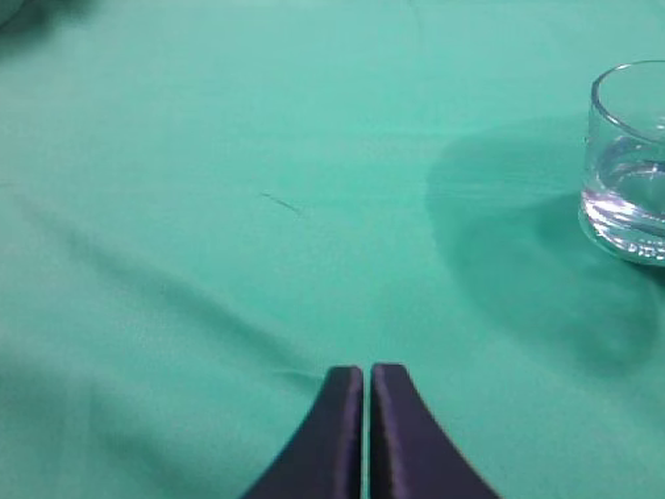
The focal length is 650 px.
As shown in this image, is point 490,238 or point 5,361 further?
point 490,238

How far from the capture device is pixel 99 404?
0.894 feet

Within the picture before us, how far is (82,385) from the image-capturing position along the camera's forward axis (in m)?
0.28

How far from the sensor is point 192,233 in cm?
35.3

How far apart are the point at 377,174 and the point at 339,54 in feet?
0.54

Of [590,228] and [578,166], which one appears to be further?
[578,166]

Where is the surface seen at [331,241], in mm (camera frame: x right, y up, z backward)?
(-1, 4, -343)

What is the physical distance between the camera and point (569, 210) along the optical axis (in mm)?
355

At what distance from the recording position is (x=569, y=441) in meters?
0.24

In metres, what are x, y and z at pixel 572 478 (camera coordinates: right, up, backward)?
(0.086, -0.082, -0.233)

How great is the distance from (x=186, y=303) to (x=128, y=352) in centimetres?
3.5

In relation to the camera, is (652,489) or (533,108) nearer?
(652,489)

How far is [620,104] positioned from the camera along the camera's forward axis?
0.33 m

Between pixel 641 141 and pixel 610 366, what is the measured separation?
0.10 metres

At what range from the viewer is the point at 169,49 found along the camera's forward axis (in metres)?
0.52

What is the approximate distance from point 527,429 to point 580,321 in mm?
66

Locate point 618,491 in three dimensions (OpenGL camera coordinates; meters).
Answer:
(0.101, -0.085, -0.227)

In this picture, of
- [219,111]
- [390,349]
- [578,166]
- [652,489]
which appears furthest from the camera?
[219,111]

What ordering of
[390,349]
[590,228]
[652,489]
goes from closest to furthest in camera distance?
[652,489] < [390,349] < [590,228]

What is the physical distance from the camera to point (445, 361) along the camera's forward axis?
27.8 centimetres

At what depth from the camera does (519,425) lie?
0.25 meters

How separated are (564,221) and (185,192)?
0.21 m

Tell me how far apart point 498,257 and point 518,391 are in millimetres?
84
